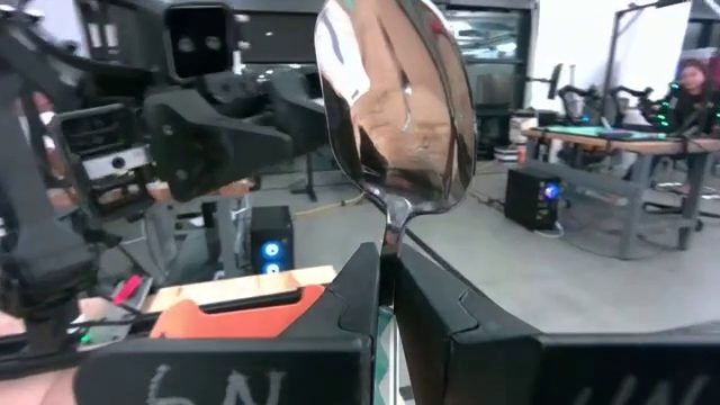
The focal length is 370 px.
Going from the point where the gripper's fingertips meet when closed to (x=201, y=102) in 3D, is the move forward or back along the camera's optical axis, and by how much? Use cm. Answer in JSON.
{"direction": "forward", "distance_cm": 9.1}

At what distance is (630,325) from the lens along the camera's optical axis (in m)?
1.874

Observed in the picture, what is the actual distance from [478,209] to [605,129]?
132.1 cm

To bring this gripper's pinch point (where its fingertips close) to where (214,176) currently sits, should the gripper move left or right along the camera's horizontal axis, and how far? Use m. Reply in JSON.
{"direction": "left", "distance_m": 0.086}

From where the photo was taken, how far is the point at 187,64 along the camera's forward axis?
0.226 m

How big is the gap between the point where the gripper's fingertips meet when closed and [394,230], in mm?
13

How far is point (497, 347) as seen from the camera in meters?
0.048

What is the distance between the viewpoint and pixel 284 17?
421.2 cm

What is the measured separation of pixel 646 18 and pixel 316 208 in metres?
3.534

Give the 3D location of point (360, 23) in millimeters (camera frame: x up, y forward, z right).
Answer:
(47, 96, 1)

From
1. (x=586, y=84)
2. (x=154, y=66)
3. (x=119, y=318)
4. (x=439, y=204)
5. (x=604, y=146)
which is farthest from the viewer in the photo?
(x=586, y=84)

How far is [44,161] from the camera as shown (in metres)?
0.439

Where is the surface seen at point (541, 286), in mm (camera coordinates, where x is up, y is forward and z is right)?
(-550, 2285, 1155)

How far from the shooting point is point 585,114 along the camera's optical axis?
343.8 cm

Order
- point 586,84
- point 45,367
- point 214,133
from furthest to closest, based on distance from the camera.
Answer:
point 586,84, point 45,367, point 214,133

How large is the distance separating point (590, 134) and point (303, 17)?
10.767ft

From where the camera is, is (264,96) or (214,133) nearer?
(214,133)

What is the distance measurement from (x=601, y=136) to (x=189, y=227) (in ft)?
10.590

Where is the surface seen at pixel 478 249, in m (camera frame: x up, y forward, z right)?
(-0.394, 2.864, 0.946)

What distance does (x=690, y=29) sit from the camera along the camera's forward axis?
133.22 inches

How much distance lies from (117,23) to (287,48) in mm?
4433

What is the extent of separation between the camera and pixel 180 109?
0.184m

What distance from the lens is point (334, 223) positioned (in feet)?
11.726

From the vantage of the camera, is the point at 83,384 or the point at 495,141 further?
the point at 495,141

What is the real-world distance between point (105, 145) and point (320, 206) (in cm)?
393.4

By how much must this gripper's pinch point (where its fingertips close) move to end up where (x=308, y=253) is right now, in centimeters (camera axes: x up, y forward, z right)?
(-41.1, 276.4, -39.7)

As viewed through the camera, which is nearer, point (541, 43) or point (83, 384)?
point (83, 384)
